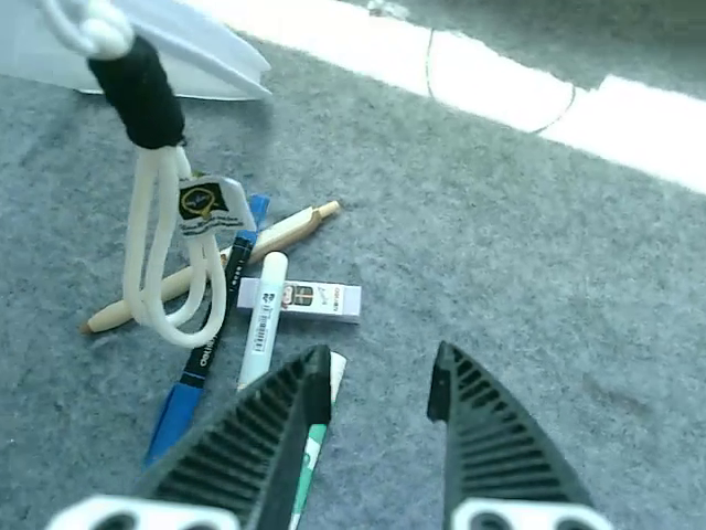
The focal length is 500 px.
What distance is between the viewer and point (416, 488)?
0.734ft

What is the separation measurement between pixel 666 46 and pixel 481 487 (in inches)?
14.05

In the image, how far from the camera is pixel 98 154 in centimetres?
29.0

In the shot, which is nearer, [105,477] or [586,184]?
[105,477]

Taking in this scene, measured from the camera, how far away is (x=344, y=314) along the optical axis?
0.240 metres

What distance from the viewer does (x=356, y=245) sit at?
27.0 centimetres

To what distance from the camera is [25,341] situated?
24.8cm

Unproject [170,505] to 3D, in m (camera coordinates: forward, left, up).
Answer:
(0.074, 0.029, -0.036)

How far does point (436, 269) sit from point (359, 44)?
0.537ft

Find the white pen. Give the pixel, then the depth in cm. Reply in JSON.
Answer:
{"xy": [263, 319], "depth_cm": 22.8}

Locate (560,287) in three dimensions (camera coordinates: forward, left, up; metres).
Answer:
(0.262, -0.103, -0.012)

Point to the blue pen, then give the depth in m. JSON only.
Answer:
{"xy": [193, 363], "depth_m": 0.231}

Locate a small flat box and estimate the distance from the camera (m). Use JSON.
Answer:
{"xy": [300, 298], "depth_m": 0.243}

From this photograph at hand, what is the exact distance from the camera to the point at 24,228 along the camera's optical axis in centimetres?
27.1

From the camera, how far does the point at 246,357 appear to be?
225 mm

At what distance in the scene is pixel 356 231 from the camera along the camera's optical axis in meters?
0.273

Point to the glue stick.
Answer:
(314, 443)

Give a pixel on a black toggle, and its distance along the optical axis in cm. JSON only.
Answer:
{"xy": [138, 94], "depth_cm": 12.9}

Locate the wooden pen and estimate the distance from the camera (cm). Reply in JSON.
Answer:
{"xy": [275, 233], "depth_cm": 26.1}

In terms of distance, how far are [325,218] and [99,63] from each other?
0.163m

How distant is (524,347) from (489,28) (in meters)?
0.215

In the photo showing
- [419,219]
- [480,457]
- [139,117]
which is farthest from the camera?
[419,219]

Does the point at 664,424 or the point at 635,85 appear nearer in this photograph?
the point at 664,424
